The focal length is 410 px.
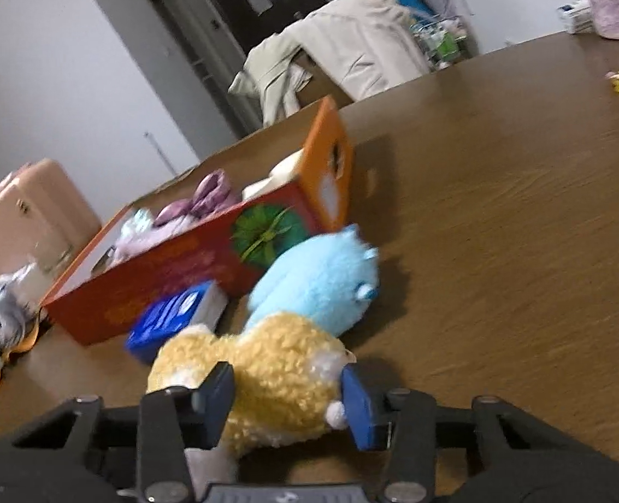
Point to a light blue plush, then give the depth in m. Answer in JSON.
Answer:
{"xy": [320, 277], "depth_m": 0.212}

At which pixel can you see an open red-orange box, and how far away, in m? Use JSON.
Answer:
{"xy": [178, 266], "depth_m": 0.303}

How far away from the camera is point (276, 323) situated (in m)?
0.148

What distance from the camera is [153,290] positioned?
12.69 inches

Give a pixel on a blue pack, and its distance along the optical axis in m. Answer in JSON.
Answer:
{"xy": [178, 315], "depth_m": 0.280}

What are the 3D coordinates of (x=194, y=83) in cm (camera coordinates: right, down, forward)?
(-97.7, -147.2, 321.7)

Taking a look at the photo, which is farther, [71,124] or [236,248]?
[71,124]

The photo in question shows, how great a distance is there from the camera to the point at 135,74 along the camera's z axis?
8.283 ft

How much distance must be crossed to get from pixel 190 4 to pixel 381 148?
14.225 feet

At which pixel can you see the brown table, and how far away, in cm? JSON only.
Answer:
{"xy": [533, 266], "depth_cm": 19.0}

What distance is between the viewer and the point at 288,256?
24.8cm

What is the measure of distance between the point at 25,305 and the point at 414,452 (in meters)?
0.715

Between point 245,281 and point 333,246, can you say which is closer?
point 333,246

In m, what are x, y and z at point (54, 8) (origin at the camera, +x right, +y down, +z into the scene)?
(-1.864, -1.879, 2.201)

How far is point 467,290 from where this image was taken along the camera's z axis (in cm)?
20.3

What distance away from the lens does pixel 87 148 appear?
286.3 centimetres

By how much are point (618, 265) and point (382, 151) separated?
0.291 m

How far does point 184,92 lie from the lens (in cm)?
301.7

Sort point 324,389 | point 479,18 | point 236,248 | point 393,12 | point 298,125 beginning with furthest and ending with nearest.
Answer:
point 479,18 > point 393,12 > point 298,125 > point 236,248 > point 324,389

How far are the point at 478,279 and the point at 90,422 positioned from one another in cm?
19.2

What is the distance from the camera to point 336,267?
215mm
